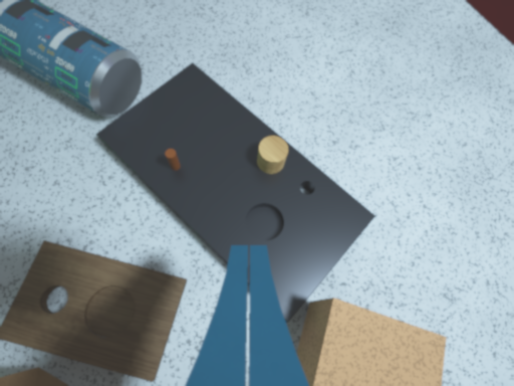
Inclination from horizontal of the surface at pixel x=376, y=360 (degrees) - 0 degrees
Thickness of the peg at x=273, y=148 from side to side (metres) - 0.02 metres
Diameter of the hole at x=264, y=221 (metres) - 0.03 metres
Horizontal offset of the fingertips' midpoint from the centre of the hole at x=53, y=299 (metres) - 0.12 metres
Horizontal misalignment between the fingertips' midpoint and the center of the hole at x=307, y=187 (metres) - 0.08 metres
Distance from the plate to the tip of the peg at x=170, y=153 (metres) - 0.02 metres
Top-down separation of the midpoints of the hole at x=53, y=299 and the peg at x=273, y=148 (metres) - 0.17 metres
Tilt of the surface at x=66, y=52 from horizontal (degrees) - 20 degrees
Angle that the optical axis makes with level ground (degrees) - 69 degrees
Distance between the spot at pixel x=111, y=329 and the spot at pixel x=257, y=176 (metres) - 0.14 metres
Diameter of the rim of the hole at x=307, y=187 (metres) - 0.01 metres
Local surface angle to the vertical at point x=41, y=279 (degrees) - 90 degrees
